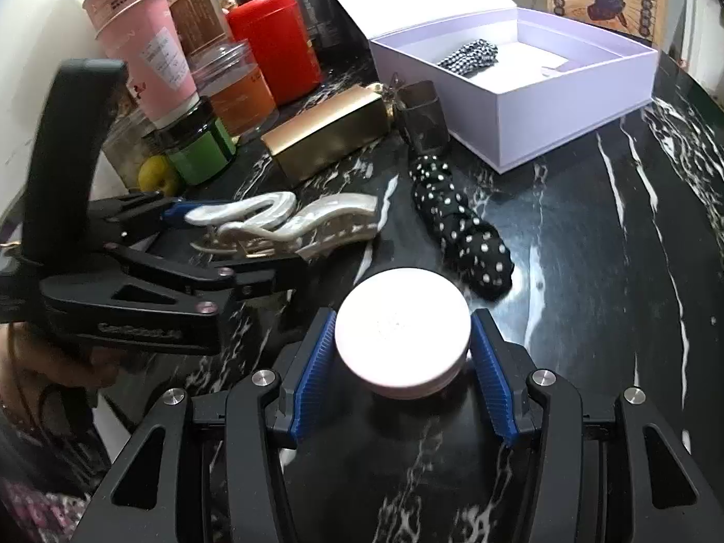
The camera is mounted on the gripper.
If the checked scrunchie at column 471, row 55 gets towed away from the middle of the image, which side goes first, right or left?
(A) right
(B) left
(A) right
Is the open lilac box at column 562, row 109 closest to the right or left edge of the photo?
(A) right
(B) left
(A) right
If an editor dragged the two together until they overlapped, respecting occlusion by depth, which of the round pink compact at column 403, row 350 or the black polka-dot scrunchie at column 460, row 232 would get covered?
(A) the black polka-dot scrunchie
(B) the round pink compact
(A) the black polka-dot scrunchie
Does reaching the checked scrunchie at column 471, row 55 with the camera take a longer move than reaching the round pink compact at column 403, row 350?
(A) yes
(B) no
(A) yes
